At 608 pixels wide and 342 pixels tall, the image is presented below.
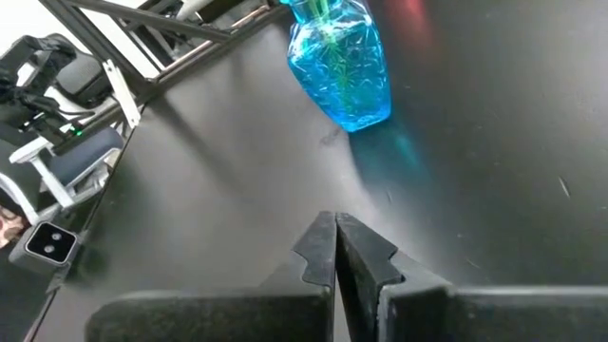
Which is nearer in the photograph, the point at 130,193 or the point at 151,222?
the point at 151,222

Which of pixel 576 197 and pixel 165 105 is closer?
pixel 576 197

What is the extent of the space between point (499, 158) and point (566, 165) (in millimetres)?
35

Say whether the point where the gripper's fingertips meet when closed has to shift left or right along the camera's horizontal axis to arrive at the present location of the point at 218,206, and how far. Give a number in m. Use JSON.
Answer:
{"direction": "left", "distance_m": 0.102}

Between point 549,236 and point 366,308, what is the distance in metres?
0.143

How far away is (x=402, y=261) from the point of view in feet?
0.226

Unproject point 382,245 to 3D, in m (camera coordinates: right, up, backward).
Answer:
(0.018, -0.018, -0.077)

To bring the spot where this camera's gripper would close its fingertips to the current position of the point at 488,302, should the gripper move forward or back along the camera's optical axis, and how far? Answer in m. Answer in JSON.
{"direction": "back", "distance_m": 0.075}

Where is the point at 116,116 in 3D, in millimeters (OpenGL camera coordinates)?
(-415, 119, -657)

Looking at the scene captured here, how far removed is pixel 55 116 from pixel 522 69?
79.1cm

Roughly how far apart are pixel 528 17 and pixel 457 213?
22.0 centimetres

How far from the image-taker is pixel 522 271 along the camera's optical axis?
0.153m

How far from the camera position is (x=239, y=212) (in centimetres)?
28.5

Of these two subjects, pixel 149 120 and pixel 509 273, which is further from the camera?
pixel 149 120

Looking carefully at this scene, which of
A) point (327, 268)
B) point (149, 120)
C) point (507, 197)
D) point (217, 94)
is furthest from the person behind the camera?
point (149, 120)

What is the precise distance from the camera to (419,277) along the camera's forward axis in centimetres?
6.2

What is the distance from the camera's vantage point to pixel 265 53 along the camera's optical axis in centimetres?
54.3

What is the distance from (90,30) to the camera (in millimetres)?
593

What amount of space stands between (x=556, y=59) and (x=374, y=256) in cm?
25.9

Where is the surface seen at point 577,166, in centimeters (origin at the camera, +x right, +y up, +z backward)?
(15.2, 0.3, -17.4)

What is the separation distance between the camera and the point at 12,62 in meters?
0.534

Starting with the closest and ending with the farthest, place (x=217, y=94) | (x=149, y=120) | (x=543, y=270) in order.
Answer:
(x=543, y=270)
(x=217, y=94)
(x=149, y=120)

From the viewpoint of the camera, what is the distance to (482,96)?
243 millimetres

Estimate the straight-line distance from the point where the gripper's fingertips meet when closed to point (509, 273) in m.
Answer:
0.107

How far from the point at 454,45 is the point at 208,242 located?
0.994 ft

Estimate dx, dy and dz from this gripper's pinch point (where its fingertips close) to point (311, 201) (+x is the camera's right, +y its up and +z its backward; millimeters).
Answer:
(-10, -6, -143)

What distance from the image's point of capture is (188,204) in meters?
0.334
